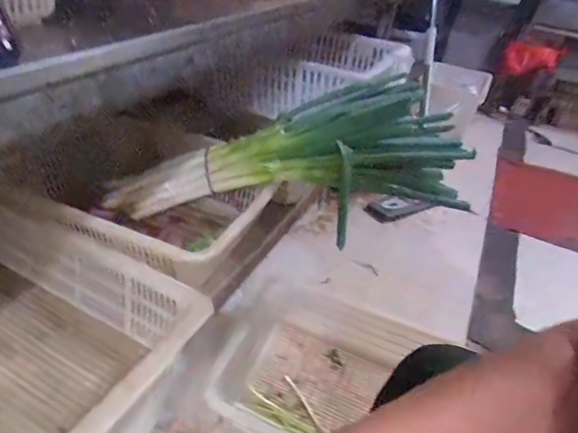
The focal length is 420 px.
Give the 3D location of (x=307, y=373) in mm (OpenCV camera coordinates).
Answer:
(45, 375, 1008)

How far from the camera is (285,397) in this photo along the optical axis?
963 mm

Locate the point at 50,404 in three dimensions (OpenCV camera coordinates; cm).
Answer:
(-35.5, 28.0, 62.9)

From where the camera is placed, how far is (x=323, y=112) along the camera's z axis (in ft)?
3.04

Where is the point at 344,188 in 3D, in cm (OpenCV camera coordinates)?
(12.0, -5.9, 91.3)

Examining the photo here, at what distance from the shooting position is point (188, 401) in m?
0.92

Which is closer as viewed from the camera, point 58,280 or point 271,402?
point 58,280

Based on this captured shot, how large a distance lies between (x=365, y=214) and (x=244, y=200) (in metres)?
0.67

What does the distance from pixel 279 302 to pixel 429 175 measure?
0.49 meters

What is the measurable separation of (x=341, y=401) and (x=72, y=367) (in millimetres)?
576

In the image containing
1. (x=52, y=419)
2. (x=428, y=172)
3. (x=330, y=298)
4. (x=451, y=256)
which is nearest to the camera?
(x=52, y=419)

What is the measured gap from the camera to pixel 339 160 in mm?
852

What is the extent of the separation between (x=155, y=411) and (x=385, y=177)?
678 mm

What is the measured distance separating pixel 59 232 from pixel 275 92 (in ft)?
2.07

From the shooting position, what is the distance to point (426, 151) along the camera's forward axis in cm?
77.8

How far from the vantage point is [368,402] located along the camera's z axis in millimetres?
959

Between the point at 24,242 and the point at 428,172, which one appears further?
the point at 428,172

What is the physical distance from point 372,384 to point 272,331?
0.28 meters

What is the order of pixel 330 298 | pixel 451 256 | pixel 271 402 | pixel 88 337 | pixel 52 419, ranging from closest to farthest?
pixel 52 419, pixel 88 337, pixel 271 402, pixel 330 298, pixel 451 256

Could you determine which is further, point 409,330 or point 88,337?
point 409,330

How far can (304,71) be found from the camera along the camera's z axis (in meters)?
1.04

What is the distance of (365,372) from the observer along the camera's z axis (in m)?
1.02

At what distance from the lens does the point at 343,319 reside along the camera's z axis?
1.06 metres
